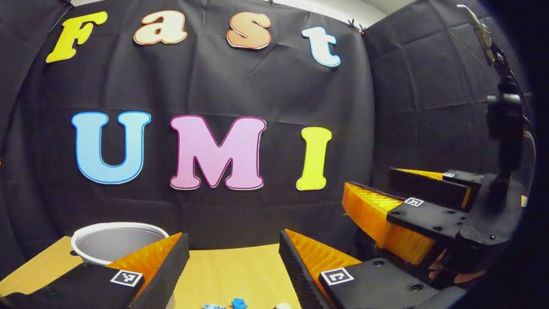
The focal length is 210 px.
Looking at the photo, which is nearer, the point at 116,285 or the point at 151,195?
the point at 116,285

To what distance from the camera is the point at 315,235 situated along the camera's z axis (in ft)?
2.71

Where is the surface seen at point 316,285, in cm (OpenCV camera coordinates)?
(2.2, 6.4, 7.1)

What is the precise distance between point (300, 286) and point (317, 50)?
37.03 inches

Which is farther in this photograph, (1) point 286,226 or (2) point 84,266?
(1) point 286,226

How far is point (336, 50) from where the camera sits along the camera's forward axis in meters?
0.83

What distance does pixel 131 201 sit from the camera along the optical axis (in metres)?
0.53

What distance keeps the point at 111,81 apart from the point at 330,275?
763mm

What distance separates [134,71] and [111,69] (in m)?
0.09

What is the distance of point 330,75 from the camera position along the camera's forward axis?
0.80 m

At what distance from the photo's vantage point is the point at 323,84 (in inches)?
30.80

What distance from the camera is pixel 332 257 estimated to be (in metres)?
0.10

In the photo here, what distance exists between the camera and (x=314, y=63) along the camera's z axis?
0.77 m

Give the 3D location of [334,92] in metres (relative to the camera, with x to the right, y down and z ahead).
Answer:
(0.262, -0.288, 0.804)

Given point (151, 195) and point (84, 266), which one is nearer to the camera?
point (84, 266)

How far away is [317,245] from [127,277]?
0.11 m

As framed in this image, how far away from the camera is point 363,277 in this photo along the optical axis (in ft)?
0.22
